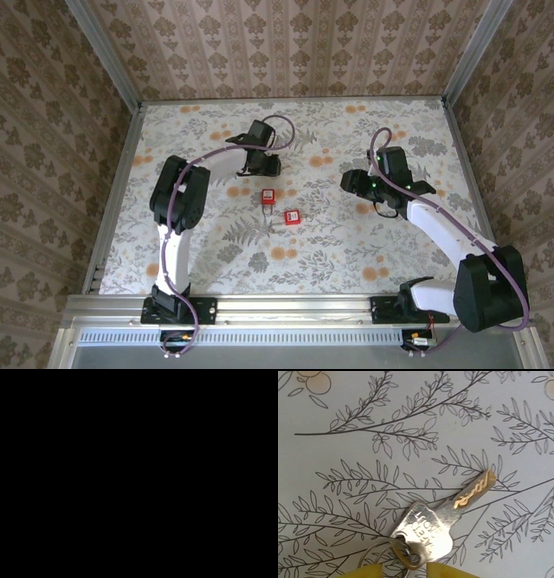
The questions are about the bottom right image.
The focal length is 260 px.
Question: Give the distance from the end effector fingertips to the key at pixel (426, 529). Answer in cm.
Answer: 2.1 centimetres

